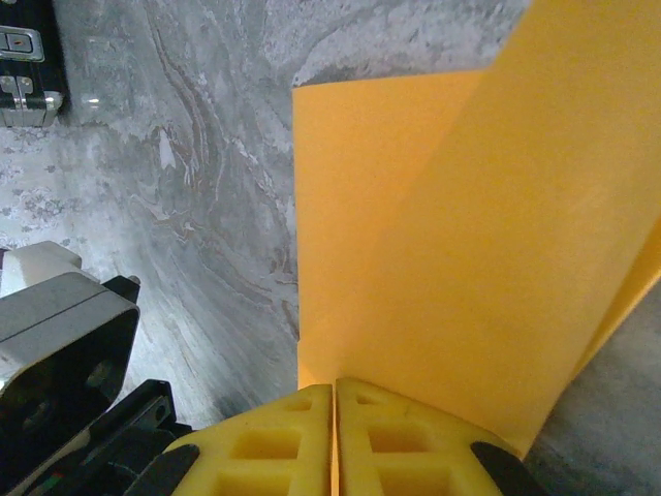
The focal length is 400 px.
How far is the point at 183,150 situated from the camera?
0.535ft

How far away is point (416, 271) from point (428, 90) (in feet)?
0.099

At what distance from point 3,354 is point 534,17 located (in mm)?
114

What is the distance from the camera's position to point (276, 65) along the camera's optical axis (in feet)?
0.326

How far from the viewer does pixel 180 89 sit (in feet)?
0.505

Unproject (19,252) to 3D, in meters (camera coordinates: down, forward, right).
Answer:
(0.001, 0.126, -0.099)

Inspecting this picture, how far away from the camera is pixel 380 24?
71 millimetres

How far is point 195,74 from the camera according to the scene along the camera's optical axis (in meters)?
0.140

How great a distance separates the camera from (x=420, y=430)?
0.070 meters

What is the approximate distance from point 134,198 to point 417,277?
0.226 metres

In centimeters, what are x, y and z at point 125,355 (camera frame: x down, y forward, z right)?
(3.4, 12.6, -6.5)

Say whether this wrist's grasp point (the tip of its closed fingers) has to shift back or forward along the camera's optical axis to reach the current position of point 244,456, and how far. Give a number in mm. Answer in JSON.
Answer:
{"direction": "back", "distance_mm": 24}

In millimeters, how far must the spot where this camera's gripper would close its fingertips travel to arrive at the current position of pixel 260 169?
65

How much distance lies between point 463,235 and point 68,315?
0.096 metres

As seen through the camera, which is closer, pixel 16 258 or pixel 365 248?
pixel 365 248

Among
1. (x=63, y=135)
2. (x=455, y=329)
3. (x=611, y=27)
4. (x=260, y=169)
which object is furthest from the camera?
(x=63, y=135)

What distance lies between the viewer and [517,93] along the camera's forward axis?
0.175 feet

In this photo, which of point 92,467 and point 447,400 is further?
point 92,467

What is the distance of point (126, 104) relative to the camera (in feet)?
0.734

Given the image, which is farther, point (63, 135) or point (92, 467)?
point (63, 135)

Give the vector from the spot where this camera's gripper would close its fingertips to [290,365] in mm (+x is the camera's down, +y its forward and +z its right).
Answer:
(0, 30, -14)

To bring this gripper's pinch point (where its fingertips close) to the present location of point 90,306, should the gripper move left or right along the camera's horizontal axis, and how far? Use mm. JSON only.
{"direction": "left", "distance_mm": 65}

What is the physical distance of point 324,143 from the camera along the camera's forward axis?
0.085 m

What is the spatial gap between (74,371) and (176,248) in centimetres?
9.9

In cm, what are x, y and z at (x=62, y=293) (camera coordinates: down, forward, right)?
(1.2, 10.5, -7.1)

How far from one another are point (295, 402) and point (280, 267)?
0.147ft

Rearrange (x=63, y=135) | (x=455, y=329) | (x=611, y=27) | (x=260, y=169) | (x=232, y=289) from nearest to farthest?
(x=611, y=27) → (x=455, y=329) → (x=260, y=169) → (x=232, y=289) → (x=63, y=135)
